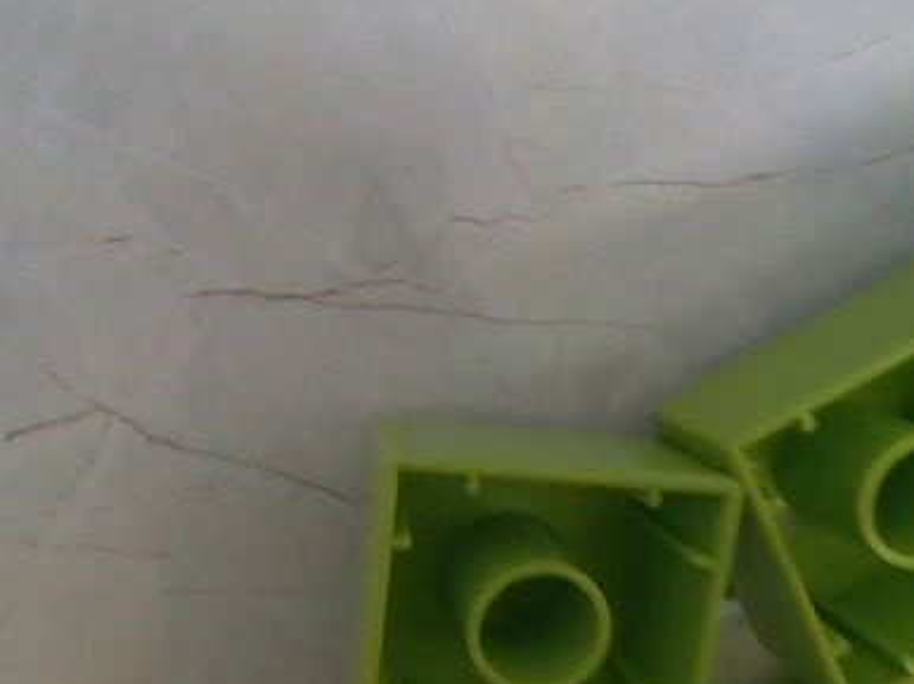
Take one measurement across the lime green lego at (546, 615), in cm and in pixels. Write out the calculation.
Physical span: about 3.2 cm
Endpoints: (367, 602), (714, 628)
Span in the image = sqrt((714 - 367)^2 + (628 - 602)^2) = 348 px
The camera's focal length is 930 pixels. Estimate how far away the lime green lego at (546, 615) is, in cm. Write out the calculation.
Distance from the camera = focal length * physical span / span in the image = 930 * 3.2 / 348 = 8.6 cm
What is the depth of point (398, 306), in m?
0.098
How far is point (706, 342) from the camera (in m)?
0.103
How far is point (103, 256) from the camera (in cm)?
9.4
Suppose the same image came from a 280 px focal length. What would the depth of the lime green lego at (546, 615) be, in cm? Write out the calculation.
Distance from the camera = focal length * physical span / span in the image = 280 * 3.2 / 348 = 2.6 cm
